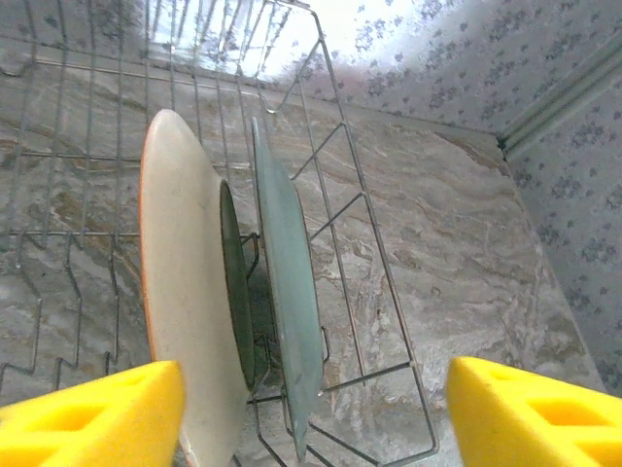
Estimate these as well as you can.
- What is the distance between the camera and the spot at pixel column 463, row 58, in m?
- About 0.535 m from the camera.
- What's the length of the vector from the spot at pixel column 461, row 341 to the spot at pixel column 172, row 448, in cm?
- 41.7 cm
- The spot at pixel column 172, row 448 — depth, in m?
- It's 0.088 m away.
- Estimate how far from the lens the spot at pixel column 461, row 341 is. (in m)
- 0.442 m or so.
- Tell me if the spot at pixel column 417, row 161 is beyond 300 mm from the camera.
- yes
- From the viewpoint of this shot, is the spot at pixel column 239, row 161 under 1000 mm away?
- yes
